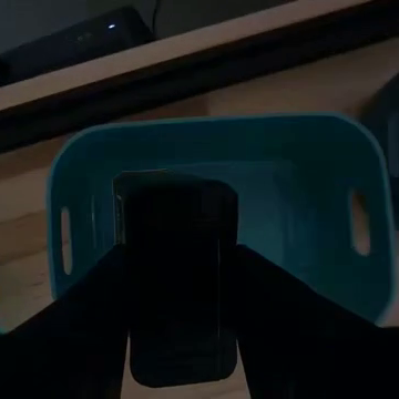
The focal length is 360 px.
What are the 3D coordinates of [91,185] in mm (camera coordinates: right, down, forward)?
(-61, -8, 196)

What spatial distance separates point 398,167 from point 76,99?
0.182 m

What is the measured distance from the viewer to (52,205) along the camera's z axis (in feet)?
0.496

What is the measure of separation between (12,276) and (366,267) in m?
0.196

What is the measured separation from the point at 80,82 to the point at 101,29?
0.435 metres

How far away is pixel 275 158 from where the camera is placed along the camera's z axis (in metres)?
0.223

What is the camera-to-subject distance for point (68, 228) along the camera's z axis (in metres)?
0.171

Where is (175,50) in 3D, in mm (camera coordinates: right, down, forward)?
(-15, -92, 222)

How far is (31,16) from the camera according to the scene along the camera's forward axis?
1021 millimetres

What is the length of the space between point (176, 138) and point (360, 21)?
148mm

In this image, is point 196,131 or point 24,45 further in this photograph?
point 24,45

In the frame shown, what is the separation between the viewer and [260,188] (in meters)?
0.226

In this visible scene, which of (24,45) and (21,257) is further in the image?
(24,45)

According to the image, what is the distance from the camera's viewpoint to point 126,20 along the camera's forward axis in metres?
0.587

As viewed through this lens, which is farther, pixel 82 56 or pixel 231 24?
pixel 82 56

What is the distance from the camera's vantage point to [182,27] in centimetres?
110.1

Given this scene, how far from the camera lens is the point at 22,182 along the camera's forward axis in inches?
8.33
